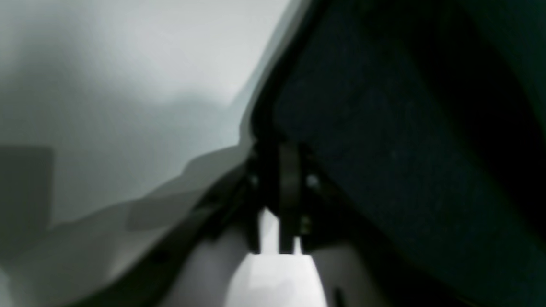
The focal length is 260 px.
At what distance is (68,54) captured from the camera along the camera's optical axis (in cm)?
9.6

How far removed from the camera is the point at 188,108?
0.369 feet

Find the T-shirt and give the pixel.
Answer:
(421,154)

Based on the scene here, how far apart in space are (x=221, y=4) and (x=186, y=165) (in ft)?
0.237

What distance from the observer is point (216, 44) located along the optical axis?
11.6cm

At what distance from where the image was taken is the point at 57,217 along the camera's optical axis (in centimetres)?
10.1

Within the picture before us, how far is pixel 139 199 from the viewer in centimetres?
10.9

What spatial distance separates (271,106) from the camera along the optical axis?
0.381 ft

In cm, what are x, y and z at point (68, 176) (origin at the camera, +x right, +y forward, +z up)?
(-7.9, 10.1, -0.9)

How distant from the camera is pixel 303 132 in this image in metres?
0.120

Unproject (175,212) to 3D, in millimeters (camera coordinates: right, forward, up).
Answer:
(-43, 114, -26)

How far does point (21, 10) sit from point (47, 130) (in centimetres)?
4.2

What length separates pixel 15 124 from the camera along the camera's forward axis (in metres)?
0.094

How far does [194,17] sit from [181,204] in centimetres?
8.0

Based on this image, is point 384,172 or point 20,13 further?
point 384,172

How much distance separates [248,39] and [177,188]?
0.242ft

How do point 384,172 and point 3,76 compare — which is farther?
point 384,172
